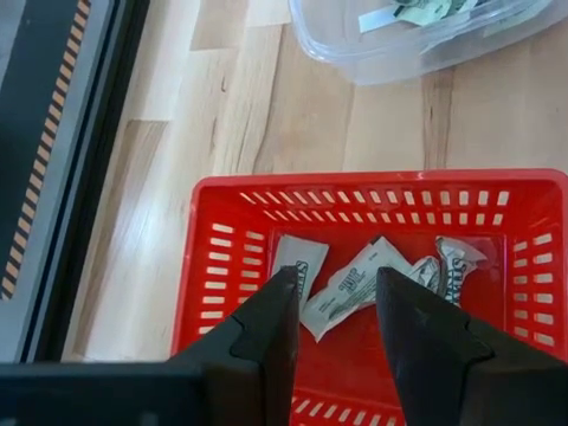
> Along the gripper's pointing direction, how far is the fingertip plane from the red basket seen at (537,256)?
3.1 cm
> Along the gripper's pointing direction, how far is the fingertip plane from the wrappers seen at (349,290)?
6.8 cm
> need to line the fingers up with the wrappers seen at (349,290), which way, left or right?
right
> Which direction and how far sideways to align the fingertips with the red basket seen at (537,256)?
7.6 cm right
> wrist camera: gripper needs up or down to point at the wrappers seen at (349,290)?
down
